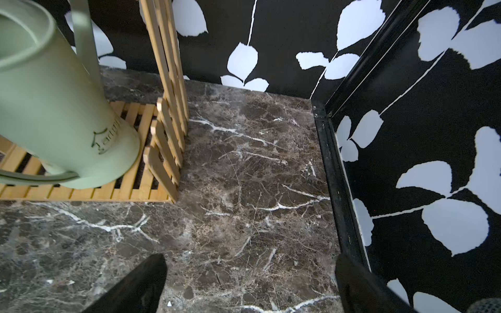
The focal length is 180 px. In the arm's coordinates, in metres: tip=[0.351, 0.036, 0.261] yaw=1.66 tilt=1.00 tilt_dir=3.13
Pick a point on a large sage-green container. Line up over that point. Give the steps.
Large sage-green container: at (60, 120)
Spot straight below the gripper: (226, 267)
Offset right in the image ≈ -0.209 m
Offset up in the image ≈ 0.133 m
Image right, in the arm's axes = (cos(yaw), sin(yaw)) = (cos(1.66), sin(1.66)) = (-0.089, 0.996)
Image up, in the arm's axes = (-sin(yaw), cos(yaw)) = (-0.996, -0.089)
Move = offset right · image right + offset up · image up = -0.209 · (-0.089, 0.996) + 0.133 · (-0.996, -0.089) = (-0.114, -0.220) m
Target = tip + move = (0.351, 0.036) + (-0.114, -0.220) = (0.237, -0.184) m
Length of the move = √((-0.114)² + (-0.220)²) = 0.248 m
Lined up before the move (within 0.02 m)? 0.248 ≥ 0.02, so no
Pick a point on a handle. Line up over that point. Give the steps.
Handle: at (63, 178)
Spot straight below the gripper: (226, 267)
Offset right in the image ≈ -0.237 m
Offset up in the image ≈ 0.096 m
Image right, in the arm's axes = (cos(yaw), sin(yaw)) = (cos(1.66), sin(1.66)) = (-0.089, 0.996)
Image up, in the arm's axes = (-sin(yaw), cos(yaw)) = (-0.996, -0.089)
Move = offset right · image right + offset up · image up = -0.237 · (-0.089, 0.996) + 0.096 · (-0.996, -0.089) = (-0.075, -0.245) m
Target = tip + move = (0.351, 0.036) + (-0.075, -0.245) = (0.276, -0.209) m
Length of the move = √((-0.075)² + (-0.245)²) = 0.256 m
Lined up before the move (within 0.02 m)? 0.256 ≥ 0.02, so no
